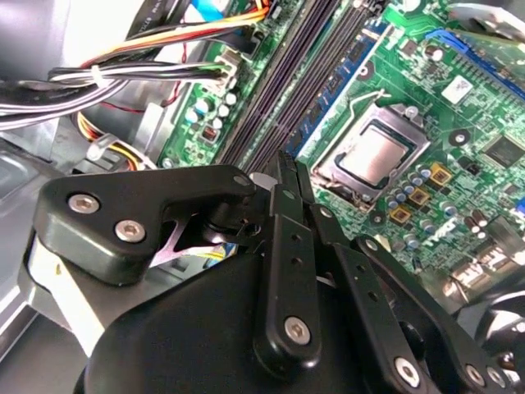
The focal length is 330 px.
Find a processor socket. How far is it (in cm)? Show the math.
Pixel: (374, 149)
Endpoints: (333, 191), (413, 107)
Span in the image = sqrt((413 - 333)**2 + (191 - 107)**2) = 116 px
True span ~ 7.2 cm
Depth = focal length * true span / span in the image = 330 * 7.2 / 116 = 20.5 cm
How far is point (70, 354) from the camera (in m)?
0.209
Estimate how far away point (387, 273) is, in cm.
11.1
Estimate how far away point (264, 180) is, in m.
0.143
